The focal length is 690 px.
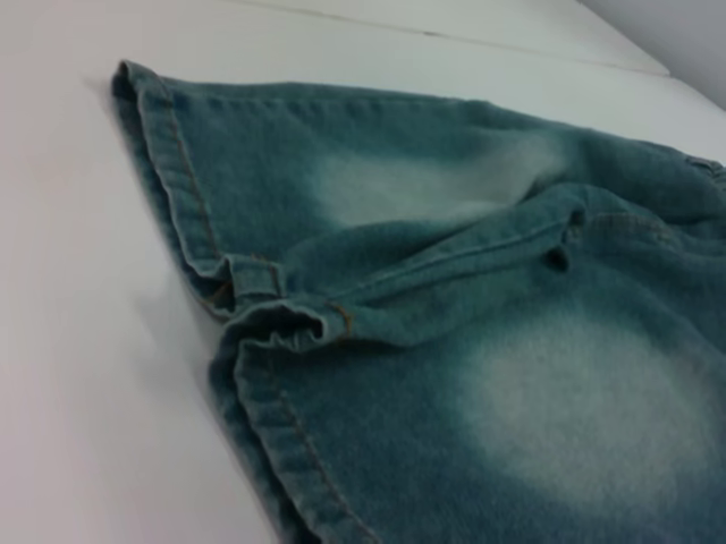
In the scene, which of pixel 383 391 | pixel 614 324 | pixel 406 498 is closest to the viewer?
pixel 406 498

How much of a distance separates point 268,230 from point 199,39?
0.603 feet

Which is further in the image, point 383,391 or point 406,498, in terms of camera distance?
point 383,391

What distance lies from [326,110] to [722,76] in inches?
29.70

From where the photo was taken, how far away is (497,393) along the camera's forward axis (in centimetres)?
29.8

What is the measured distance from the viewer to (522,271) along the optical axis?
1.184ft

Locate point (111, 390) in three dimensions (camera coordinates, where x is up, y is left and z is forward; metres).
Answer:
(-0.037, 0.079, 0.227)

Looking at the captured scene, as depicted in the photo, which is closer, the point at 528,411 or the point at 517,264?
the point at 528,411

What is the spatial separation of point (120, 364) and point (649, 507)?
0.712 ft

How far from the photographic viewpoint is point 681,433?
333 millimetres

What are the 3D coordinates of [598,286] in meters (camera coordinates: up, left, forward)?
(-0.006, -0.140, 0.401)

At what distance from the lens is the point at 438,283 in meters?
0.310

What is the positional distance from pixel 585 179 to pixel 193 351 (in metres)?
0.300

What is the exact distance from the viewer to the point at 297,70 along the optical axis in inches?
18.19

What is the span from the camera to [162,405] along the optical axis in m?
0.231

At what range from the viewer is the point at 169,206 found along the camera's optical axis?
304mm

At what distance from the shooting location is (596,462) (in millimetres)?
293

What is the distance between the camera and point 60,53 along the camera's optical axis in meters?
0.359

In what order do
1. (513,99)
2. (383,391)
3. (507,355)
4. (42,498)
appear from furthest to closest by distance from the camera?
(513,99), (507,355), (383,391), (42,498)

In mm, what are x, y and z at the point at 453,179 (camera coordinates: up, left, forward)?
(60, -60, 428)

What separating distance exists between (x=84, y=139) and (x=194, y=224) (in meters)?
0.070

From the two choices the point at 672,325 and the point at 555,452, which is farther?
the point at 672,325

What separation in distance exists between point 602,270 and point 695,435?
115mm
